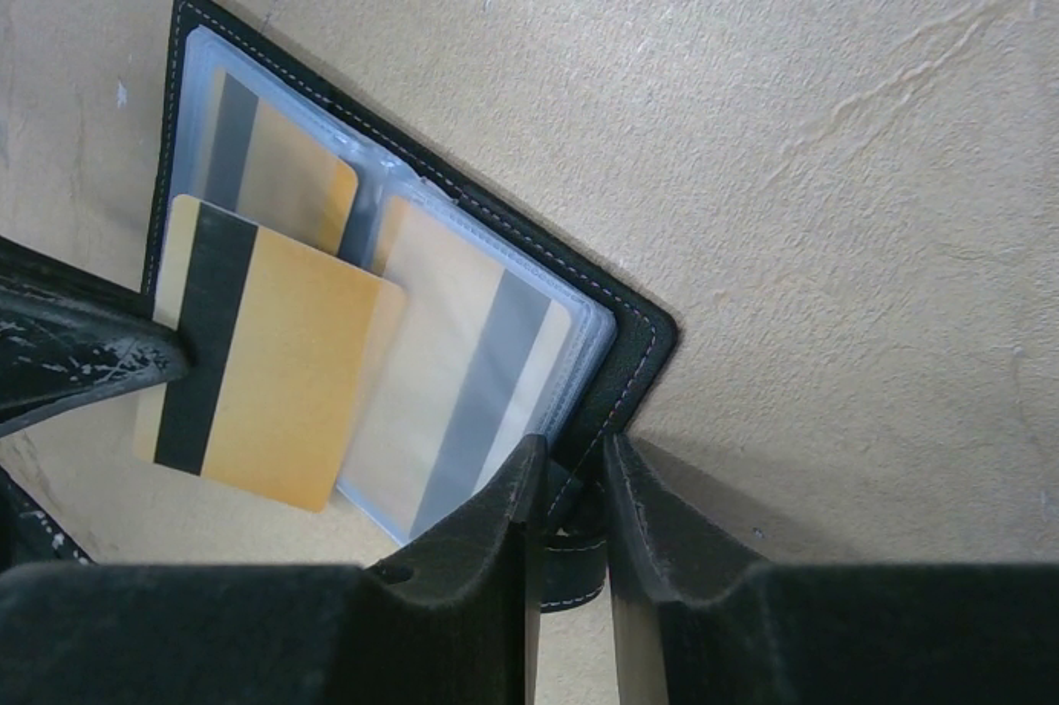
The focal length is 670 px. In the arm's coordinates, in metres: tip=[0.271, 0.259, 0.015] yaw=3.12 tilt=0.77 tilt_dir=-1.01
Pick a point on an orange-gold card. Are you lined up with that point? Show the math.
Orange-gold card: pixel (288, 383)
Going straight down, the gripper lands at: (576, 444)
Gap right in the picture ~ -0.075 m
Gap up in the picture ~ 0.008 m
Picture right, in the arm's axes = (cos(yaw), sin(yaw)) = (cos(3.12), sin(3.12)) = (-1.000, 0.022)
Picture up, in the arm's axes = (-sin(yaw), cos(yaw)) = (-0.022, -1.000)
Move = gap right * picture right + gap up * picture up = -0.075 * (-1.000, 0.022) + 0.008 * (-0.022, -1.000) = (0.075, -0.010) m
Goal = tip + move = (0.271, 0.259) + (0.075, -0.010) = (0.346, 0.249) m
Distance to move = sqrt(0.075**2 + (-0.010)**2) = 0.076 m
Lined up (within 0.02 m)? 0.076 >= 0.02, so no
